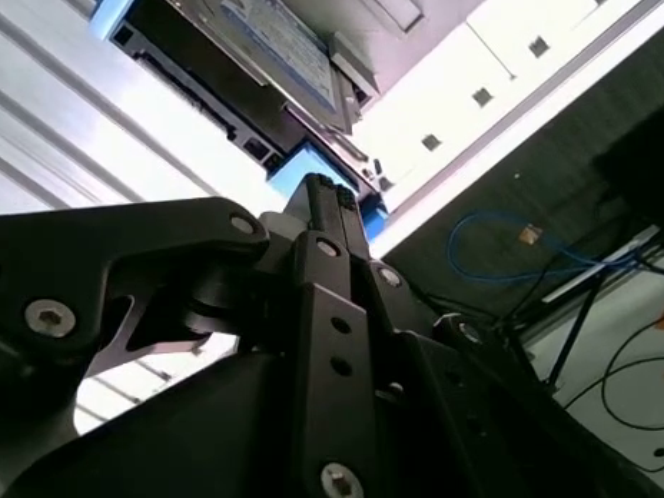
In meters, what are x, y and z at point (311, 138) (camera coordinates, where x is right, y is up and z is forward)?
(-0.007, 0.037, 0.189)

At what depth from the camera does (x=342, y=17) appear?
0.31 m

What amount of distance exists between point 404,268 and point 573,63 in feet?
3.50

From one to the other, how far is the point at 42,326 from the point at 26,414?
12 mm

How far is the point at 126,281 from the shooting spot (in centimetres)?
9.2

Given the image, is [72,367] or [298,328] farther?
[298,328]

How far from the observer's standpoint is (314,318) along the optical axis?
0.304ft

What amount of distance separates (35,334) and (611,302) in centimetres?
143.7

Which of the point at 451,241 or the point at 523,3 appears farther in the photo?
the point at 451,241

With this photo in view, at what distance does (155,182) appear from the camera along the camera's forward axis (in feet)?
1.19

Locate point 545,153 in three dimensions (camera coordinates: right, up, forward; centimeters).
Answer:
(45.5, 20.4, 124.9)

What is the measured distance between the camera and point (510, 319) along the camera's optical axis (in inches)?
55.62

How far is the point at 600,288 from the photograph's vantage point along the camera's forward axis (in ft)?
4.34

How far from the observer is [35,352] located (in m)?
0.07

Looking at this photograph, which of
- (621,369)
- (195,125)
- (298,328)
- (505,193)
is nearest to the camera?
(298,328)

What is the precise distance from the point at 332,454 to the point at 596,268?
3.884 ft

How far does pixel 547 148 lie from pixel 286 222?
1.22 metres

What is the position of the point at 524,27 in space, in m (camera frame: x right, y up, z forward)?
(0.107, 0.124, 0.325)

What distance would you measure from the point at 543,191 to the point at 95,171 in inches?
44.56

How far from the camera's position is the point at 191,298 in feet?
0.35

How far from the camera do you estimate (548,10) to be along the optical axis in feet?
1.05

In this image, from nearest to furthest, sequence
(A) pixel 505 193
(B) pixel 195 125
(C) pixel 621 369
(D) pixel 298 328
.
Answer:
1. (D) pixel 298 328
2. (B) pixel 195 125
3. (A) pixel 505 193
4. (C) pixel 621 369

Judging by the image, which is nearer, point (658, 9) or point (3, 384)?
point (3, 384)
